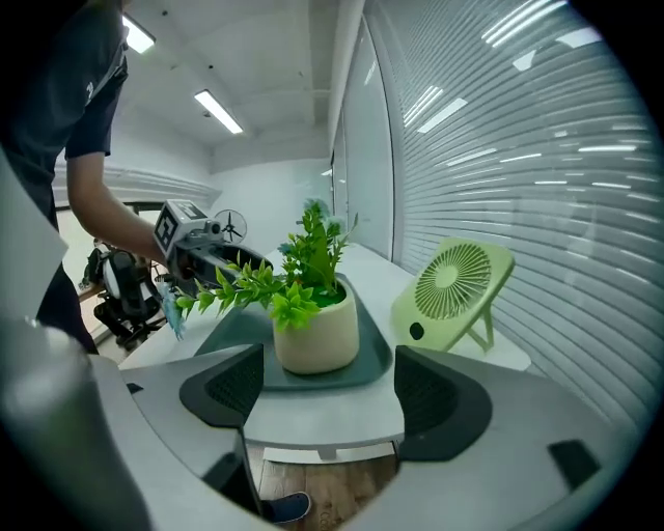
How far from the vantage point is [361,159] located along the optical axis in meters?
0.981

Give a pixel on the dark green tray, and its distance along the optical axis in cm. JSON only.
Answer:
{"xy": [370, 363], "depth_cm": 16.1}

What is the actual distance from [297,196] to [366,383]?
12.615 feet

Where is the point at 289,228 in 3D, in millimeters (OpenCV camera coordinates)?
(-983, -915, 3620)

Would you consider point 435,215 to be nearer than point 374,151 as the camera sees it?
Yes

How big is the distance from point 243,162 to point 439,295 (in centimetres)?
457.3

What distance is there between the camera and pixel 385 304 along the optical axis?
0.994ft

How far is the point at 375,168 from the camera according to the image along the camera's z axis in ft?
2.513

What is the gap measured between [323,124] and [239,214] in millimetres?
2932

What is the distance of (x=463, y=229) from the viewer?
0.944 feet

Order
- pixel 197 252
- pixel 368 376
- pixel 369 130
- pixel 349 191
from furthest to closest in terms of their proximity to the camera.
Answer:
pixel 349 191, pixel 369 130, pixel 197 252, pixel 368 376

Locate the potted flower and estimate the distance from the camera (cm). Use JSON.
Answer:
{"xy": [313, 324], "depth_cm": 14.1}

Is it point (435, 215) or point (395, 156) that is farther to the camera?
point (395, 156)

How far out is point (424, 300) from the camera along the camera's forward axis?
199 mm

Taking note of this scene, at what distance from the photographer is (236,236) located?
3.184 meters

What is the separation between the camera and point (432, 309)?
179mm

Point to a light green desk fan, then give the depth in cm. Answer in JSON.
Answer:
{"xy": [457, 291], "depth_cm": 15.5}

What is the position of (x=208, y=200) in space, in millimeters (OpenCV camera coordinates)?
(-3214, -1733, 3290)

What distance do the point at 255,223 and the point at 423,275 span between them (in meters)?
4.003

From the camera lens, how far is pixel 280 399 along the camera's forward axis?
118 millimetres
